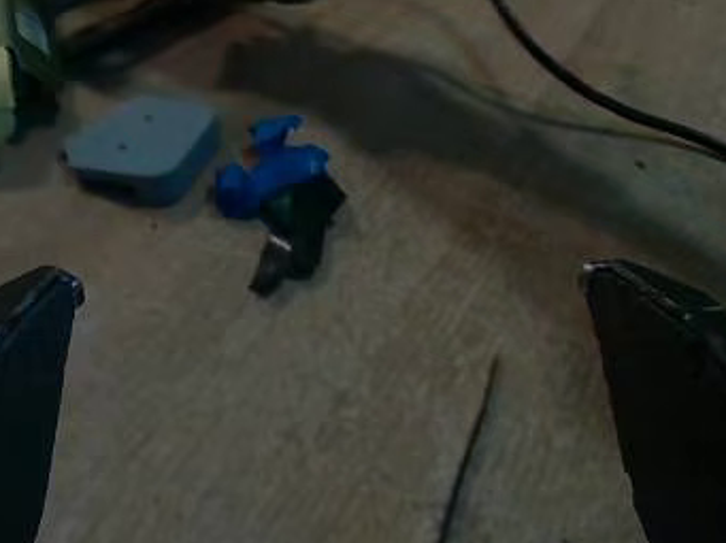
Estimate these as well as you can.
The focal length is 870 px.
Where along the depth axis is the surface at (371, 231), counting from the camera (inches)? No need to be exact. About 11 in
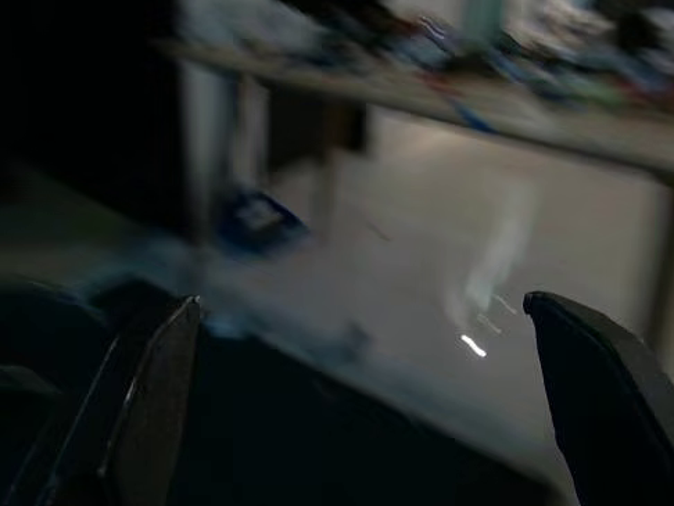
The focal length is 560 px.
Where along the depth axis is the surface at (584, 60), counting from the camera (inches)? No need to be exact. About 41 in
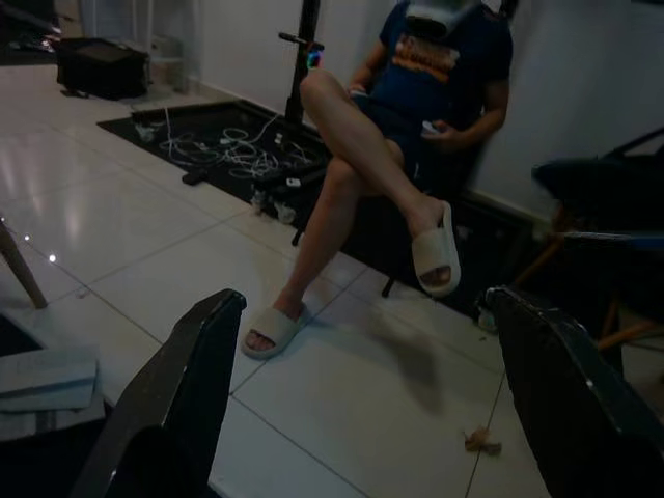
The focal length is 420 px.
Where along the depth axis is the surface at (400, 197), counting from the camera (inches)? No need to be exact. About 38 in
